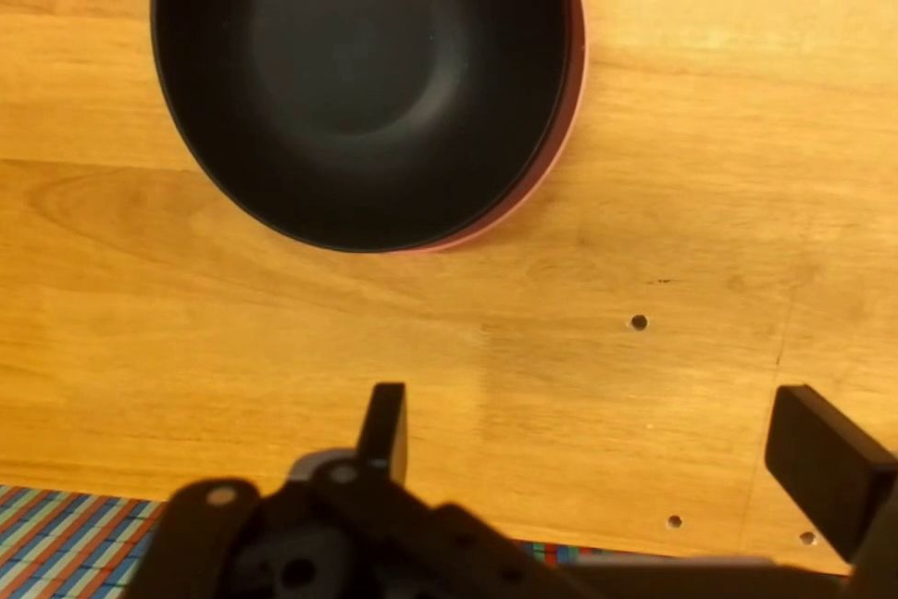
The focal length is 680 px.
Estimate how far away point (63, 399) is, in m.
0.440
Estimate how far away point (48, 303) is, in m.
0.419
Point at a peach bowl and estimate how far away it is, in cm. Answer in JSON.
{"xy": [575, 83], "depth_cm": 30.4}
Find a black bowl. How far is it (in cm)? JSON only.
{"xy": [355, 112], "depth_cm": 35.4}
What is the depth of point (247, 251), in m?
0.396
